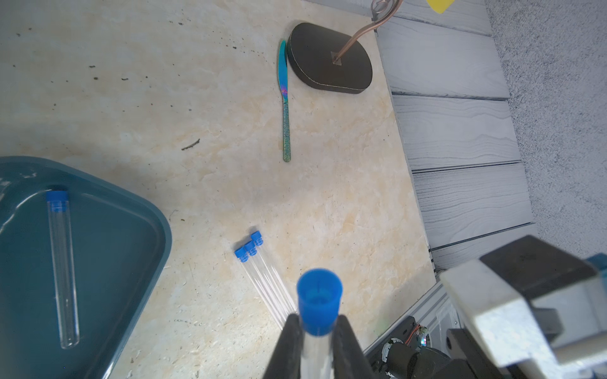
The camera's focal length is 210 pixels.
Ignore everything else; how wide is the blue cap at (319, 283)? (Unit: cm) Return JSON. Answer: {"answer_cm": 1.4}
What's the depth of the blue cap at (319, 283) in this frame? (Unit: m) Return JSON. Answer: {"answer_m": 0.077}
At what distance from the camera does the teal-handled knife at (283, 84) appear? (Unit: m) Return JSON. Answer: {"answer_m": 0.404}
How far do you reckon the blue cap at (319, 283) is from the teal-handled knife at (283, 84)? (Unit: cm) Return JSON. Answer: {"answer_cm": 40.6}
